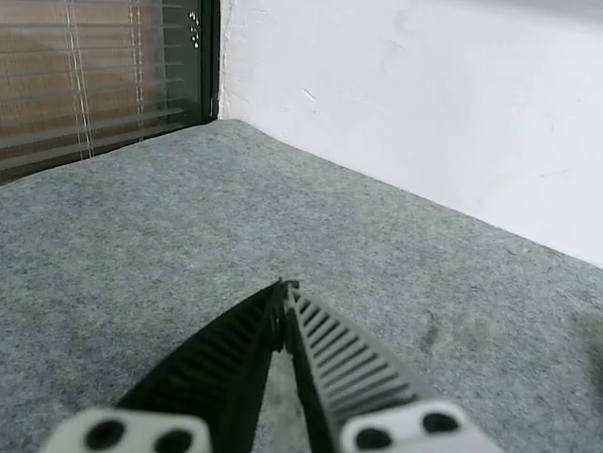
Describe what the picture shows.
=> A gripper with dark, ribbed fingers and white parts at its base is over a mostly bare grey surface, with a white wall on the right, a dark-framed window with blinds at the upper left, and part of a dark object at the right edge.
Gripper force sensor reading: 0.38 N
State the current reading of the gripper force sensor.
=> 0.38 N
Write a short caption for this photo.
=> A robot gripper points across a grey surface toward a white wall and a window with blinds.
Say how much deeper the white wall seen at column 423, row 114 sits than pixel column 575, row 30. (in inches) Just the number.
=> 3.5
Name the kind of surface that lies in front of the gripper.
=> A grey, felt-like surface
depth from camera for pixel column 34, row 225
(in inches) Just the number.
=> 13.0
Which of these is closer to the viewer: pixel column 41, row 154 or pixel column 542, row 44?
=> pixel column 542, row 44
